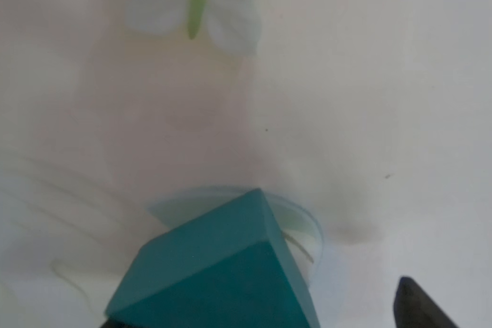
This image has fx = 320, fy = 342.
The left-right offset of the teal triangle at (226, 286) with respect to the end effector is 1.4 centimetres left.
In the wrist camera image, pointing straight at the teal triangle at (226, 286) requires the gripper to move up.
